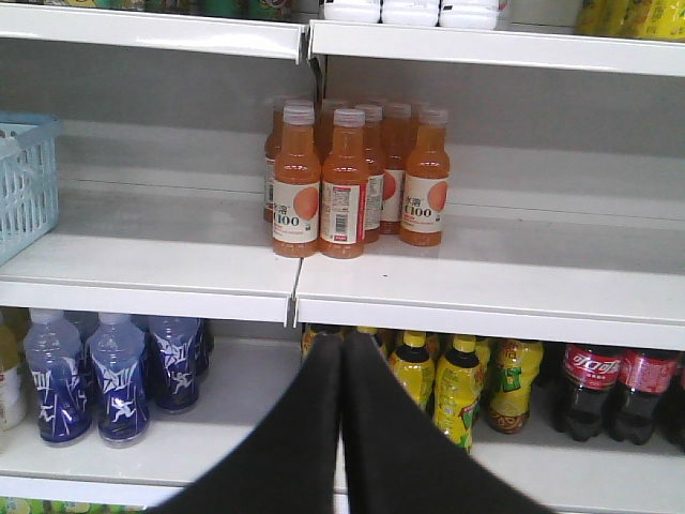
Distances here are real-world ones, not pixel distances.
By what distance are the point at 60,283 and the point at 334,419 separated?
2.042 ft

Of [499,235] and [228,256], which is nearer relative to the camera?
[228,256]

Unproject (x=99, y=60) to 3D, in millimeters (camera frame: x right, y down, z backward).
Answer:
(-389, -290, -863)

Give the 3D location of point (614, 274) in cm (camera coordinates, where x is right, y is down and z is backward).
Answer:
(37.8, 4.8, -73.5)

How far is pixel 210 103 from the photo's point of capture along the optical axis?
884 mm

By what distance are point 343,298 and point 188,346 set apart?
13.08 inches

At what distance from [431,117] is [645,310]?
0.362 metres

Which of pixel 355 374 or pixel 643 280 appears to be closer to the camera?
pixel 355 374

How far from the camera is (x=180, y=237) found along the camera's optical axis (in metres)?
0.763

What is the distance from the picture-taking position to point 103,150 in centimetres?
91.5

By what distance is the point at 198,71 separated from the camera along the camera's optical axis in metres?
0.866

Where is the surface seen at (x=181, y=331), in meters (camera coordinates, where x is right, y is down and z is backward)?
(-0.242, 0.139, -0.810)

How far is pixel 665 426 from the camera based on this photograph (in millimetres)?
862

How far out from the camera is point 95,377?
0.789 m

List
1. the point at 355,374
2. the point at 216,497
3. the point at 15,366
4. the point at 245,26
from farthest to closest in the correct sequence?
the point at 15,366 > the point at 245,26 > the point at 355,374 > the point at 216,497

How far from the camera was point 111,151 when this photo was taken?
91.5 centimetres

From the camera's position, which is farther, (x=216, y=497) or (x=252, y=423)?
(x=252, y=423)

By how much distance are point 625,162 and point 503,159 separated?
0.662 feet

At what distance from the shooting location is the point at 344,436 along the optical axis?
10.6 centimetres

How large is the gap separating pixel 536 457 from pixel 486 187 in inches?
17.21

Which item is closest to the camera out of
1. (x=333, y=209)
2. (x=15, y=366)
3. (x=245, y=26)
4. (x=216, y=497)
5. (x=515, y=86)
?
(x=216, y=497)

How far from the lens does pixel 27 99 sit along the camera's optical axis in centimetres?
88.6

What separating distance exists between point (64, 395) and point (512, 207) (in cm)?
76.0
